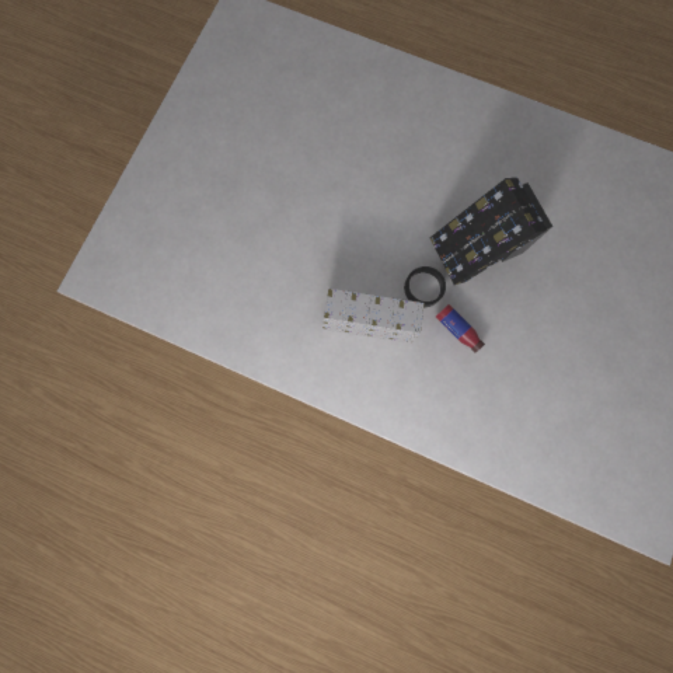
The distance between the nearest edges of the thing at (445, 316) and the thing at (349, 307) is 0.044 m.
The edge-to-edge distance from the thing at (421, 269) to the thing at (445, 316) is 0.020 m.
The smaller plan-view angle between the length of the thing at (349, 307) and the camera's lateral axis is 9 degrees.
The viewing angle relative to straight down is 12 degrees.
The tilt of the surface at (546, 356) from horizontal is 0 degrees.
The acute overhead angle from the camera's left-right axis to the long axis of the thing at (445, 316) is 47 degrees.
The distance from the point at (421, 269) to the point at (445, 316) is 0.122 m.
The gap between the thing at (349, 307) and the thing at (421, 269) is 0.024 m.
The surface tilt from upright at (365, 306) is 90 degrees.
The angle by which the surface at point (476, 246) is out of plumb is 33 degrees.
